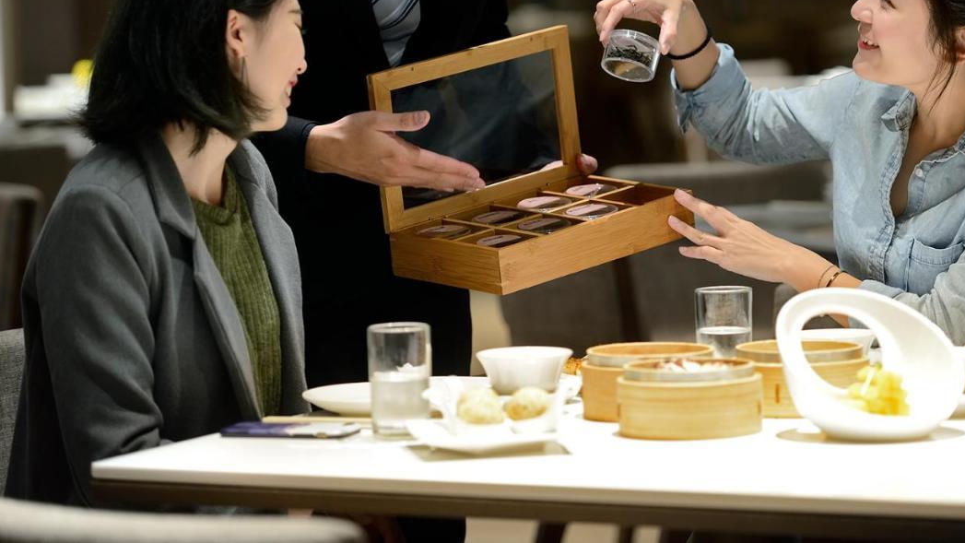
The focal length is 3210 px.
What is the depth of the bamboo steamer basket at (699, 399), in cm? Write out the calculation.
Edges: (616, 401), (763, 396)
Real size: about 17.8 cm
Size in pixels = sqrt((763 - 616)^2 + (401 - 396)^2) = 147 px
Depth = focal length * real size / size in pixels = 3210 * 17.8 / 147 = 388.7 cm
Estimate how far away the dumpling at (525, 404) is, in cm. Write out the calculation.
Edges: (503, 408), (552, 398)
Real size: about 6.0 cm
Size in pixels = sqrt((552 - 503)^2 + (408 - 398)^2) = 50 px
Depth = focal length * real size / size in pixels = 3210 * 6.0 / 50 = 385.2 cm
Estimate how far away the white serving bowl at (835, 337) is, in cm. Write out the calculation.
Edges: (802, 337), (875, 342)
Real size: about 10.2 cm
Size in pixels = sqrt((875 - 802)^2 + (342 - 337)^2) = 73 px
Depth = focal length * real size / size in pixels = 3210 * 10.2 / 73 = 448.5 cm
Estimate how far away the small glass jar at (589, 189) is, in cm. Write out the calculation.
Edges: (565, 194), (620, 187)
Real size: about 9.6 cm
Size in pixels = sqrt((620 - 565)^2 + (194 - 187)^2) = 55 px
Depth = focal length * real size / size in pixels = 3210 * 9.6 / 55 = 560.3 cm
